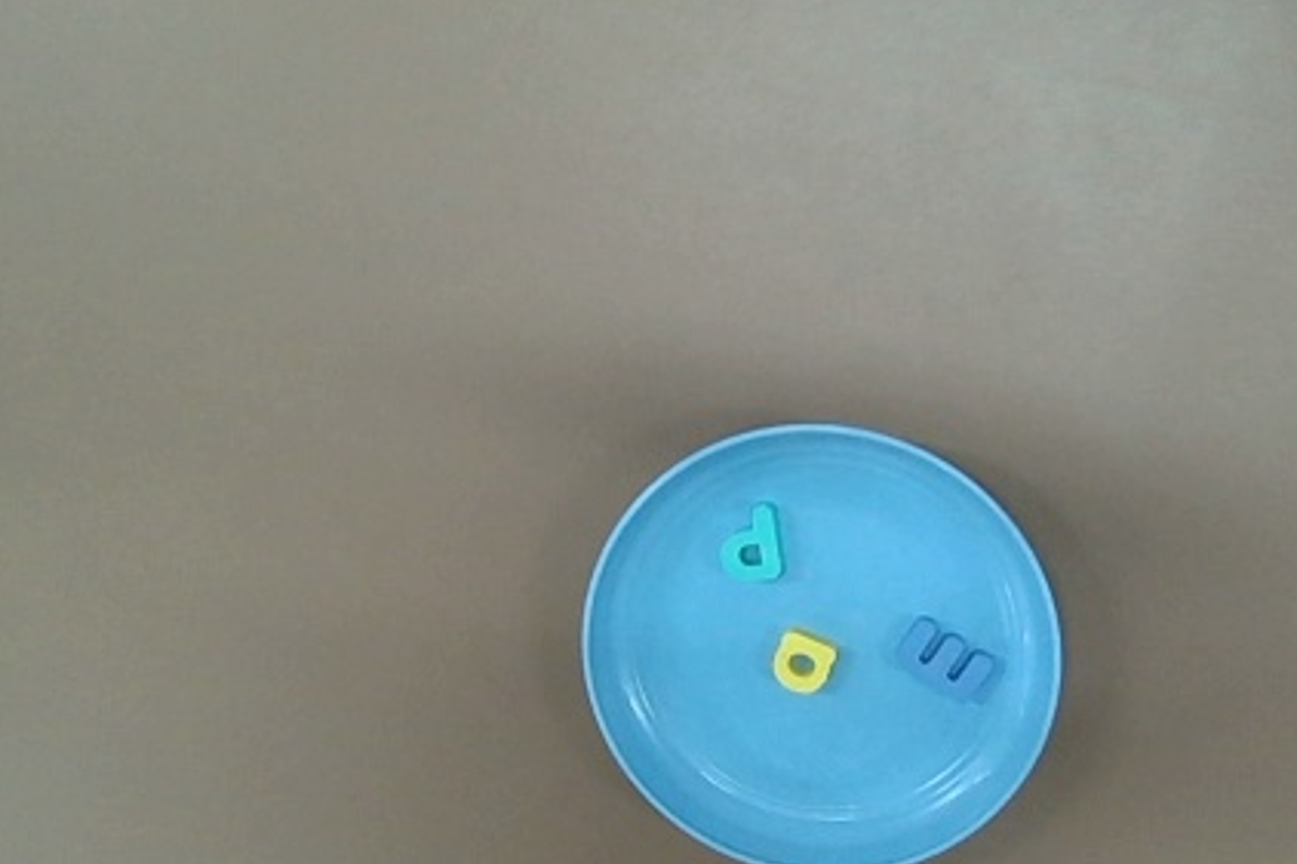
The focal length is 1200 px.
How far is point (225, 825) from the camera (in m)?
0.599
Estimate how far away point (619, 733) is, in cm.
51.7
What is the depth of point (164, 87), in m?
0.492
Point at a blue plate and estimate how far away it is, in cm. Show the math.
Position in the image: (822, 619)
Opposite edges: (585, 650), (1058, 650)
Size in the image = 1058 − 585 = 473 px
Actual size ≈ 19.5 cm
Depth = focal length × actual size ÷ size in the image = 1200 × 19.5 ÷ 473 = 49.5 cm
